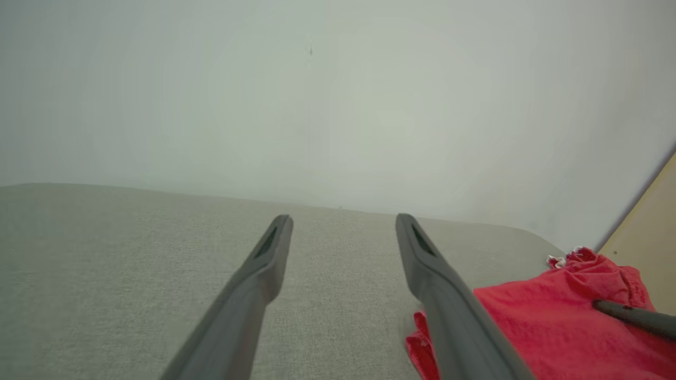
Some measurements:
Which would the camera see as farther away: the spot at pixel (250, 46) or the spot at pixel (559, 41)? Answer: The farther one is the spot at pixel (559, 41).
How far back is the spot at pixel (170, 70) relative to the spot at pixel (407, 234), as seen by the camera? Answer: The spot at pixel (170, 70) is farther by 37.5 cm.
How far away from the viewer does the spot at pixel (557, 106) sit? Answer: Looks like 72.5 cm.
By what amount is the spot at pixel (221, 243) deeper than the spot at pixel (551, 366)? Answer: Depth difference is 10.0 cm.
Please compute the straight-line distance between the spot at pixel (170, 70) and the spot at pixel (557, 106). Answer: Around 97.3 cm, point to point.
How far apart, point to point, are the spot at pixel (407, 234) and the spot at pixel (559, 41)? Answer: Close to 86.1 cm.
